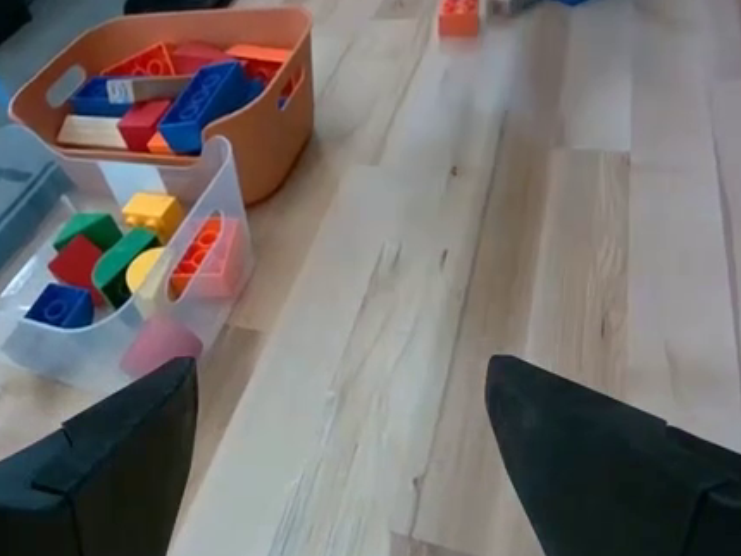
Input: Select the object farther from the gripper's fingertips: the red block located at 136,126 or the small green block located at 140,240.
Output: The red block
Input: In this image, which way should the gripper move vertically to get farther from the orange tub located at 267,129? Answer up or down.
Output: Down
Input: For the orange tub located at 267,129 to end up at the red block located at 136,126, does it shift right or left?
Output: Left
